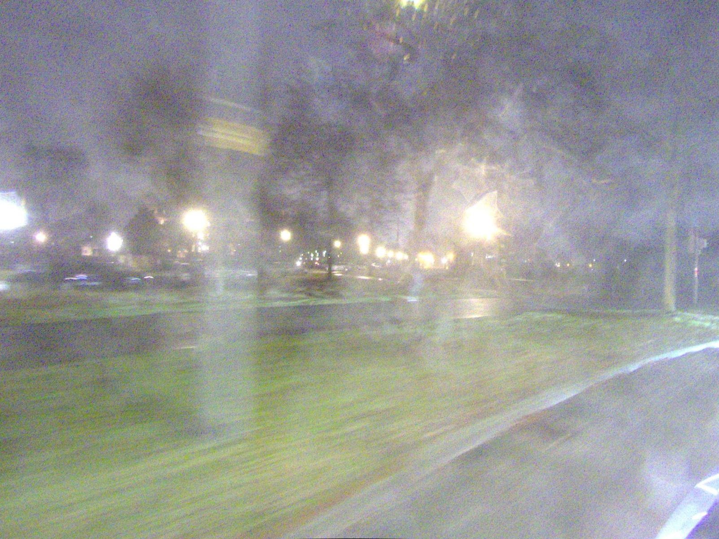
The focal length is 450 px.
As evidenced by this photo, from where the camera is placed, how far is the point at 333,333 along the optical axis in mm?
8551

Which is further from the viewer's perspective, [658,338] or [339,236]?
[339,236]

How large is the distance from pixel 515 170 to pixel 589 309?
742 cm

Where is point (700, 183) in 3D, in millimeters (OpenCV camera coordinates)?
(11151, -2715, 14709)

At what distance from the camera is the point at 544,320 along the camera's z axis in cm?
1154

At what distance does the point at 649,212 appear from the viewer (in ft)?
185

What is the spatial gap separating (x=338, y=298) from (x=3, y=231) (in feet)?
97.8

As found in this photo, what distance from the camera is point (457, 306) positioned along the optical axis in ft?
46.9

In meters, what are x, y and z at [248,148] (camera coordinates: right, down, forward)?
(-0.85, -0.89, 3.40)

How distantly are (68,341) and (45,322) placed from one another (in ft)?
7.17

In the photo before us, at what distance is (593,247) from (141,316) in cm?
5931

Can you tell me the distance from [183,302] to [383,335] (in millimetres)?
6175

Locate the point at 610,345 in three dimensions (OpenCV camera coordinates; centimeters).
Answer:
(449, 131, 806)

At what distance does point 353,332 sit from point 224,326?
8.56 ft

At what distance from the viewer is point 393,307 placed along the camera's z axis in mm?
13079

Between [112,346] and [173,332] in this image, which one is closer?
[112,346]

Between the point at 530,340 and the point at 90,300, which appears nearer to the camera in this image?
the point at 530,340

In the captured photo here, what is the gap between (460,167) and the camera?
25.5ft

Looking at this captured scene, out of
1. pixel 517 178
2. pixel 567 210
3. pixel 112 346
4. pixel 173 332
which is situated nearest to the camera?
pixel 112 346

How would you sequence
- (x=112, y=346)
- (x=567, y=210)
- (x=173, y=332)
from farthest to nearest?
(x=567, y=210), (x=173, y=332), (x=112, y=346)

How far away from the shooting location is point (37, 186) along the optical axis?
6119cm

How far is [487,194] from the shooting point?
69.7 feet

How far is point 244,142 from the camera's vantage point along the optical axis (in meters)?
3.36
